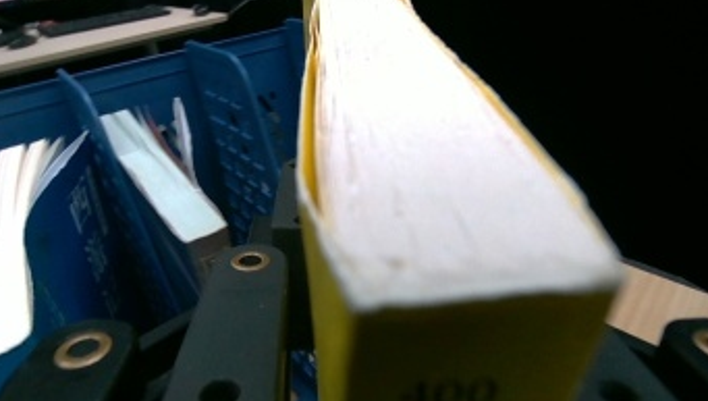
Q1. Identify whichever of the point at (32, 5) and the point at (246, 183) lies farther from the camera.
A1. point at (32, 5)

Q2. How far is the point at (125, 269) from me, looking through this camera, in cm? Just the number.
A2. 28.5

Q3. distance the point at (125, 269) and the point at (77, 75)
In cm, please. Just the number.
A3. 12.5

Q4. Depth comparison between the point at (36, 248) and the point at (55, 156): which is farther?
A4. point at (55, 156)

Q5. the depth at the point at (447, 17), in cm? Just the number.
A5. 125.4

Q6. Can you tell how far the point at (77, 75) is from the camera, in cm? Just the number.
A6. 26.8

